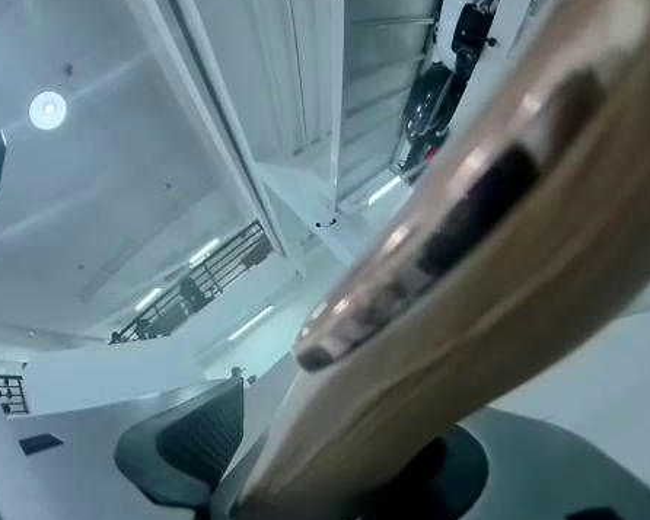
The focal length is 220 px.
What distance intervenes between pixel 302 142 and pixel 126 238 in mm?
5163

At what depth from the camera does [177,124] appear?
11.700ft

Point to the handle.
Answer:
(481, 233)

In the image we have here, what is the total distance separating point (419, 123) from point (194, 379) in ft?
9.111

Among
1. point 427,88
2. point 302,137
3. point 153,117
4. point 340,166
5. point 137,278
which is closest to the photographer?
point 427,88

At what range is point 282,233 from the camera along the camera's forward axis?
112.75 inches

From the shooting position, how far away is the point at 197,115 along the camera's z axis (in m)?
3.110

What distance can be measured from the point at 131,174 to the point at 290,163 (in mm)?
4347

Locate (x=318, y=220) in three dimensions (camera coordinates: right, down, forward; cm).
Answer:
(-4.1, -25.4, 141.0)

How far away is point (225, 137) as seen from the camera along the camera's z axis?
159.8 centimetres

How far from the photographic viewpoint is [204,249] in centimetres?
637.6

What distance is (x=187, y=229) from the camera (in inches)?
219.22

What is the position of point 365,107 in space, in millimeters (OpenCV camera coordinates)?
(183, -661, 854)

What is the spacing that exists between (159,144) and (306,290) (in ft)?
14.838

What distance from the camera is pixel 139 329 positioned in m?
3.673

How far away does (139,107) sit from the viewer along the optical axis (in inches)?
110.60

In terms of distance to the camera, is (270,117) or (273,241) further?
(273,241)

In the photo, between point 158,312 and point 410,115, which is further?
point 158,312
